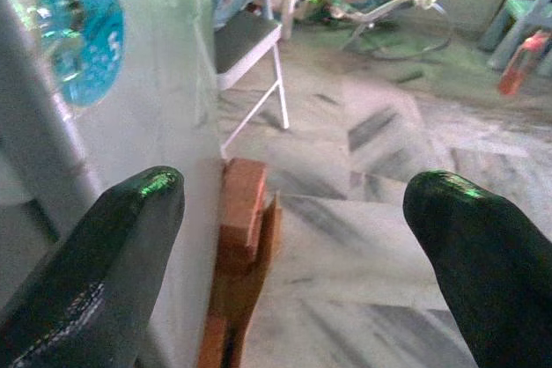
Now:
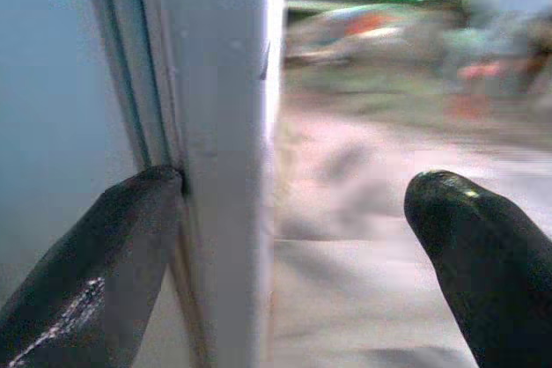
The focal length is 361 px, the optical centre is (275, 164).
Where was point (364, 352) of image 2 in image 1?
[360, 305]
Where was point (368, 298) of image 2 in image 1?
[372, 258]
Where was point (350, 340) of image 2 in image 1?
[349, 293]
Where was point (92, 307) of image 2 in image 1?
on the gripper
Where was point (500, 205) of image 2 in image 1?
on the gripper
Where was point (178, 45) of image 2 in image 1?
out of view
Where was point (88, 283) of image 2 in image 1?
on the gripper
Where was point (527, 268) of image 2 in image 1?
on the gripper
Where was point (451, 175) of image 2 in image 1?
on the gripper
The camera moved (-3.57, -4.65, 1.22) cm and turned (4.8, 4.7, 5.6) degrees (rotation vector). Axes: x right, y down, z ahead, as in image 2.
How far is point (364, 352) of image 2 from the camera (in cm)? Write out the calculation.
In image 1: (360, 305)
Lens distortion: small
Without the rotation = (360, 305) rotated by (-4.8, -4.7, -5.6) degrees = (347, 330)
Parallax in y = 330 - 352 = -22 px
Pixels from centre = 330 - 164 = 166 px
Depth = (focal length × move down - pixels from centre × move ahead) / parallax = (361 × (-4.65) - 166 × 1.22) / (-22) = (-1678.65 - 202.52) / (-22) = -1881.17 / (-22) = 85.5 cm
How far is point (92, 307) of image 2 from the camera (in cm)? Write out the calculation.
In image 1: it moves with the camera, so can't triangulate
Depth ≈ 5.8 cm
